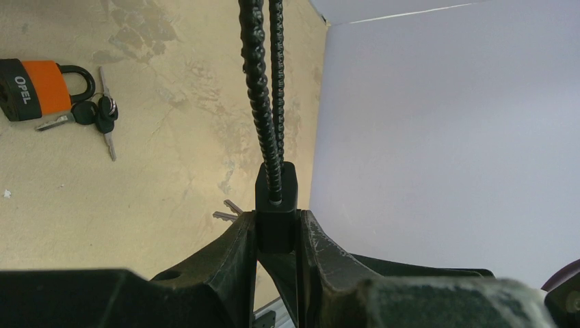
### Compared with the surface at [133, 158], is the surface at [174, 213] closer to the camera? Reply YES or NO.
NO

### Compared with the surface at [260, 236], is the surface at [194, 40] closer to the camera? Reply YES or NO.
NO

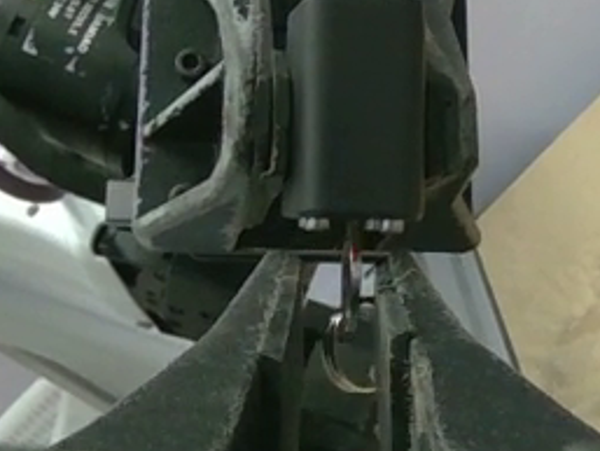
### Compared with the surface at [180, 417], is the surface at [159, 26] closer to the camera? Reply YES or NO.
NO

### Compared with the surface at [580, 269], is the surface at [302, 185] closer to the camera? Reply YES or NO.
YES

